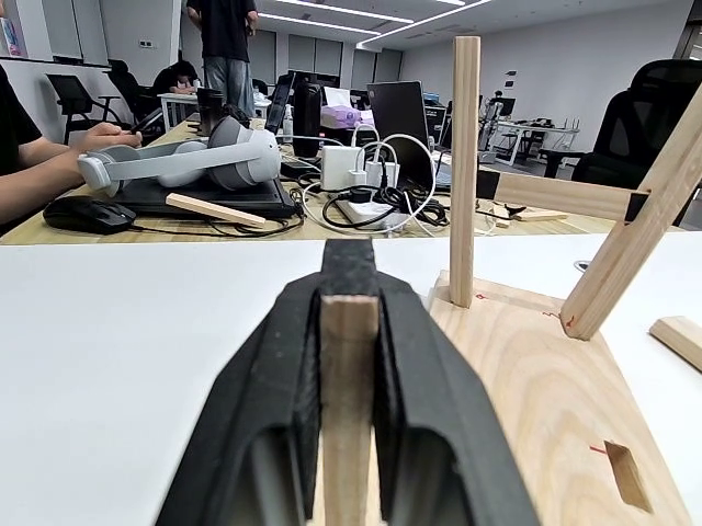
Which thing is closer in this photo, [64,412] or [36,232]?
[64,412]

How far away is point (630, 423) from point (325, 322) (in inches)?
8.99

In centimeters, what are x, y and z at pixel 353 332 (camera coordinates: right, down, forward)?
(0.1, 1.3, 7.0)

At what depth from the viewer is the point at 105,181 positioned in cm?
45.6

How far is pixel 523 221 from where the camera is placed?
26.06 inches

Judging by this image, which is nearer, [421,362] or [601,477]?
[421,362]

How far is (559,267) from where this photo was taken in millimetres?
459

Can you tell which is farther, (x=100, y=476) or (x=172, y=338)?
(x=172, y=338)

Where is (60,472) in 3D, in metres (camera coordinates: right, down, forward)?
(-0.140, 0.098, 0.159)

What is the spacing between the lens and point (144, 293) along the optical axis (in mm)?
301

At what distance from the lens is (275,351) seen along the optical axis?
64 millimetres

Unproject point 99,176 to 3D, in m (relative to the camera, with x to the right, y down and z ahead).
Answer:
(-0.339, -0.128, 0.450)

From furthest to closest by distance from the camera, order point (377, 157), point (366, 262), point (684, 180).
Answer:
point (377, 157) > point (684, 180) > point (366, 262)

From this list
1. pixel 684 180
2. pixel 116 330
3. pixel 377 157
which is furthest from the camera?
pixel 377 157

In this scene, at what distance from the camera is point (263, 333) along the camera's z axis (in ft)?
0.23

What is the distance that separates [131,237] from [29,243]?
0.322ft

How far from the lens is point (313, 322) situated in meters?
0.07

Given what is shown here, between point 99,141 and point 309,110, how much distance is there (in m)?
0.64

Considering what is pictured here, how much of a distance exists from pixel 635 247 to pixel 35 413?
15.20 inches

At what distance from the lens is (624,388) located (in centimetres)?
22.3

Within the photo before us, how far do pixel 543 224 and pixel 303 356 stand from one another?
2.406 feet

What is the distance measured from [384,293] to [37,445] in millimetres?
210

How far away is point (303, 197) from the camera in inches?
23.72
